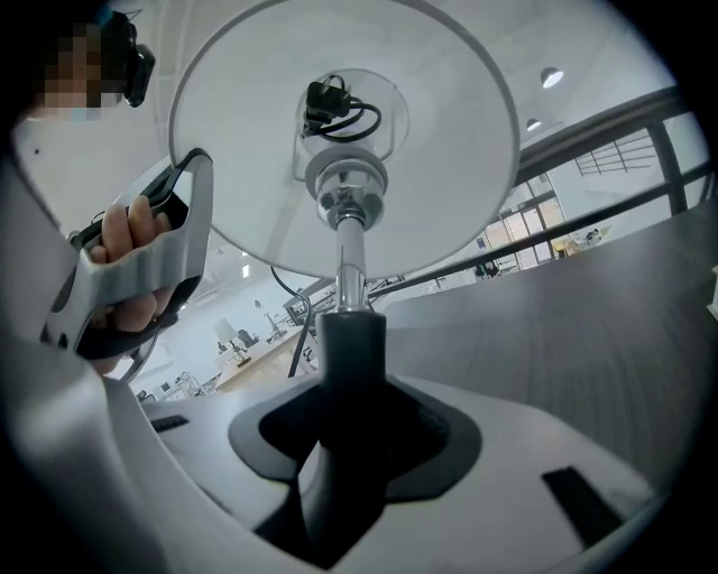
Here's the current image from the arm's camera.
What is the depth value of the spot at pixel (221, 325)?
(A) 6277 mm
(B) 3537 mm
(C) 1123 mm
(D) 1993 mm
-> (C) 1123 mm
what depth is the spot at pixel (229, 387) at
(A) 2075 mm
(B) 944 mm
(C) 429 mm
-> (B) 944 mm
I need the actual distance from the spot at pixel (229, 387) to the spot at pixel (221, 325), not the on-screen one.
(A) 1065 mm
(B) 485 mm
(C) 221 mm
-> (B) 485 mm
